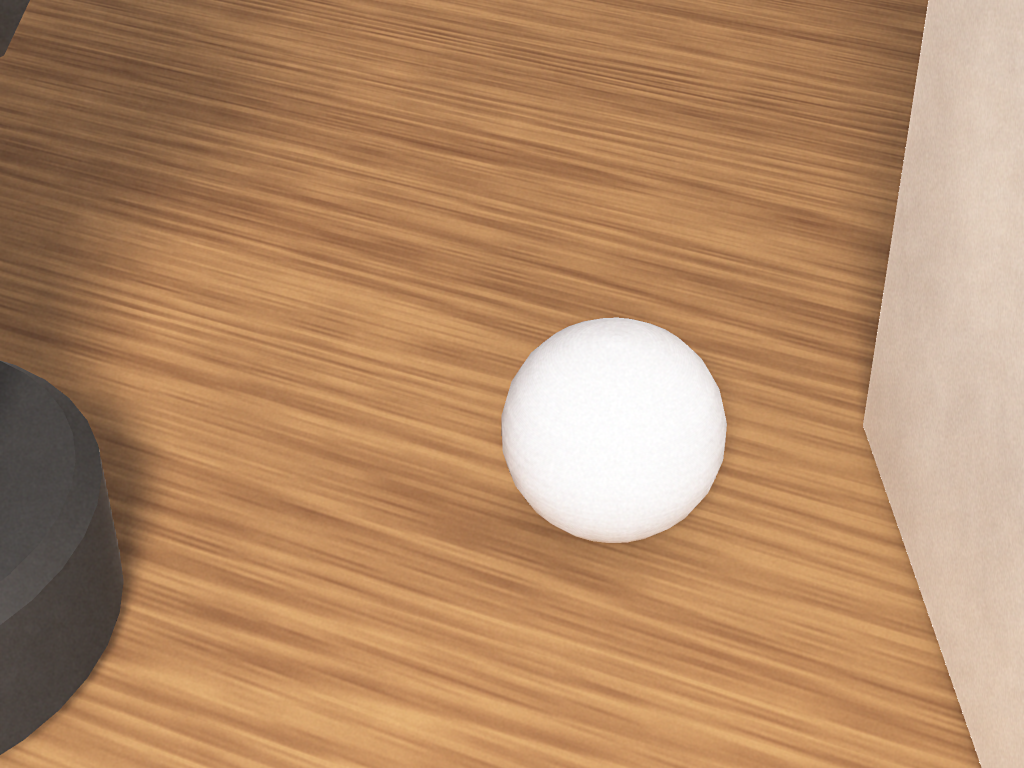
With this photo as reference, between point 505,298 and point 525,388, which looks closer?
point 525,388

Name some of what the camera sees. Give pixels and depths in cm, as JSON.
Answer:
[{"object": "ball", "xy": [613, 430], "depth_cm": 31.1}]

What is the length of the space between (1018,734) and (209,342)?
8.02 inches

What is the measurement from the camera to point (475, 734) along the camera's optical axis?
0.301 m

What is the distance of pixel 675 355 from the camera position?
320mm

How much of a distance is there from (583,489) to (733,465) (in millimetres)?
55

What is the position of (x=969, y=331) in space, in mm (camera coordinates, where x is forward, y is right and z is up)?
(289, 77, 9)

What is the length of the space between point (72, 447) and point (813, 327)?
6.88 inches

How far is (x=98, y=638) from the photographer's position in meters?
0.309

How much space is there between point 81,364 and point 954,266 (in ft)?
0.646

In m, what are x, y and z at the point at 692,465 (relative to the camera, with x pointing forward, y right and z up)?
(0.317, 0.033, -0.015)

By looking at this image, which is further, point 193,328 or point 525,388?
point 193,328

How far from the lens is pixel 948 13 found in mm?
294

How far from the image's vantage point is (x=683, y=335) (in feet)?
1.294

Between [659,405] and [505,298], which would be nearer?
[659,405]

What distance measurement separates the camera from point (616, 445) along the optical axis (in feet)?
1.021

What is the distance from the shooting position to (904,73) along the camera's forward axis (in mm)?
495

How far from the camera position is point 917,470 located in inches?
12.77
